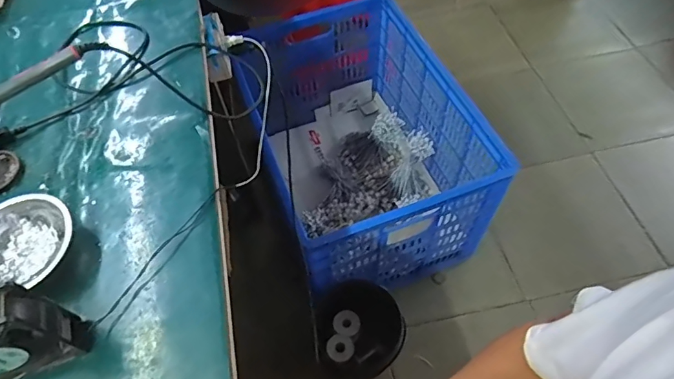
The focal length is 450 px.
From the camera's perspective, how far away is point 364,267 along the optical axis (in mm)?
1053

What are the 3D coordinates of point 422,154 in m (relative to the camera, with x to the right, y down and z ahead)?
(0.224, -0.091, 1.205)

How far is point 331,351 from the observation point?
106.4cm

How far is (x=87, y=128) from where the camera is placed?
0.63 metres

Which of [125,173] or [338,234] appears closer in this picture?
[125,173]

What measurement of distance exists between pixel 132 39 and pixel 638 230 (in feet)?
4.24

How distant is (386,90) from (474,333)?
2.508ft

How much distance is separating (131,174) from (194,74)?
194 millimetres

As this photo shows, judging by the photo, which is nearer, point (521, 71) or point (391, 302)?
point (391, 302)

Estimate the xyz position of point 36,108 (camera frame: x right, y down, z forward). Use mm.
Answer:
(-443, -119, 660)

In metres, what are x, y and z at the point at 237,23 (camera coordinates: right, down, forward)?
(-0.329, -0.547, 1.504)

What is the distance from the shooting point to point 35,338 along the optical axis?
1.385 feet

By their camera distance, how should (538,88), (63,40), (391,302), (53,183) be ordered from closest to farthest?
(53,183), (63,40), (391,302), (538,88)

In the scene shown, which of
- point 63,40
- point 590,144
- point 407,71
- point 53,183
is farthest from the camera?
point 590,144

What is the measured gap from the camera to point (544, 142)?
5.277 feet

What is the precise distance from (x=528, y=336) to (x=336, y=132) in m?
1.17

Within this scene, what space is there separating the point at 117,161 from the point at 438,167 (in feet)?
2.90

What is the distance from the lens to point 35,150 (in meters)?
0.62

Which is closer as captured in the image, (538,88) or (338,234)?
(338,234)

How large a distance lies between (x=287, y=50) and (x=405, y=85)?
35.9 cm

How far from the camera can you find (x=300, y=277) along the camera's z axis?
122.7 centimetres

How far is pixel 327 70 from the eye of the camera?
141.5 centimetres

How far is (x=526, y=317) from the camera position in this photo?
1156 millimetres
